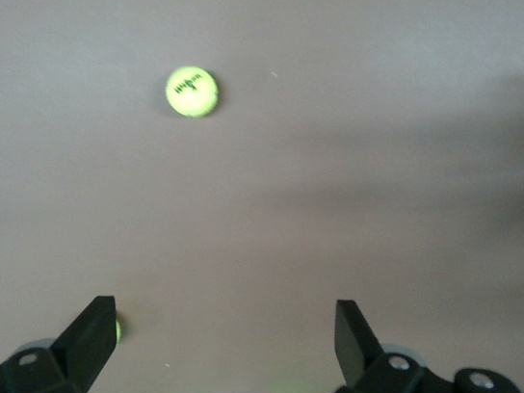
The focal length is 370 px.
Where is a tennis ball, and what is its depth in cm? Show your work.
Position in the image: (192, 91)
Endpoints: (166, 91), (217, 91)
Size in the image = 217 - 166 = 51 px
Actual size ≈ 7.0 cm
Distance from the camera = focal length · actual size / size in the image = 370 · 7.0 / 51 = 50.8 cm
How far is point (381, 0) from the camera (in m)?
0.541
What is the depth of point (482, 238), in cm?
62.5
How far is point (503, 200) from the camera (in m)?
0.612
